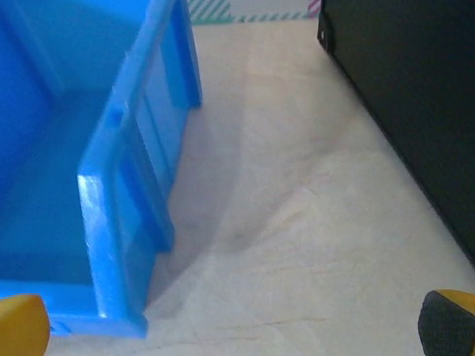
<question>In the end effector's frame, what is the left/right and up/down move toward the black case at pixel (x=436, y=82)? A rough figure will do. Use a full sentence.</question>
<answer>Aligning the claw with the black case at pixel (x=436, y=82) in the gripper's frame takes 108 millimeters right and 26 millimeters up.</answer>
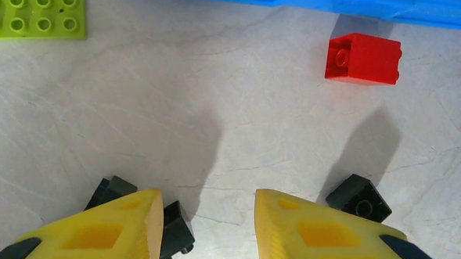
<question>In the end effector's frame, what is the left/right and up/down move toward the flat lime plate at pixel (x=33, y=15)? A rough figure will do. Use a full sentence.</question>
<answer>Aligning the claw with the flat lime plate at pixel (x=33, y=15) in the gripper's frame takes 114 millimeters left and 29 millimeters up.</answer>
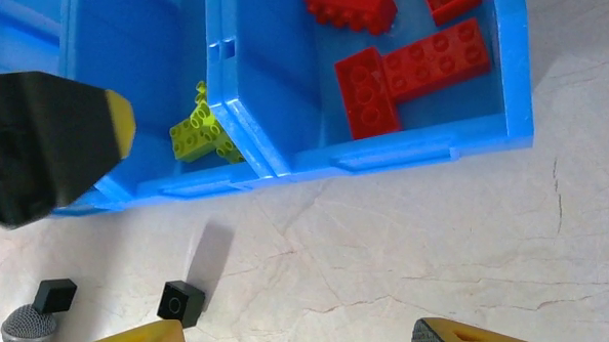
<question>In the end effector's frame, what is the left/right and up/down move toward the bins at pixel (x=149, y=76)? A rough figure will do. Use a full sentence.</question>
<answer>Aligning the claw with the bins at pixel (x=149, y=76) in the gripper's frame takes 135 millimeters left and 3 millimeters up.</answer>
